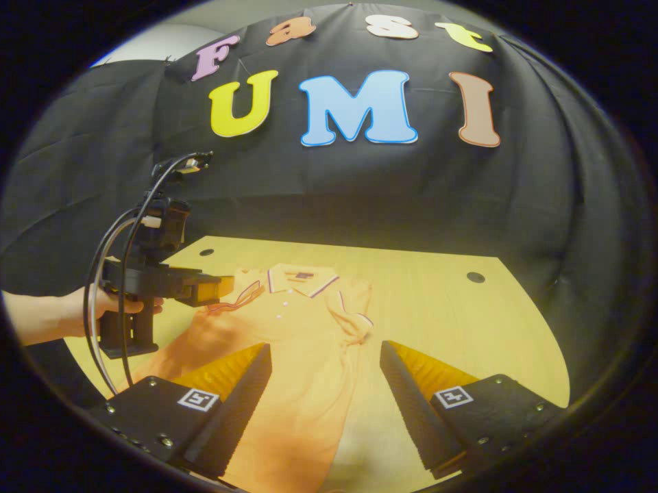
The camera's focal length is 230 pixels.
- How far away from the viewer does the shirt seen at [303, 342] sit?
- ~33.3 cm.
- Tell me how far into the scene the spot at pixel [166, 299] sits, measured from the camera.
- ~42.5 cm.
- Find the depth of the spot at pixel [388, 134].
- ~52.6 cm.
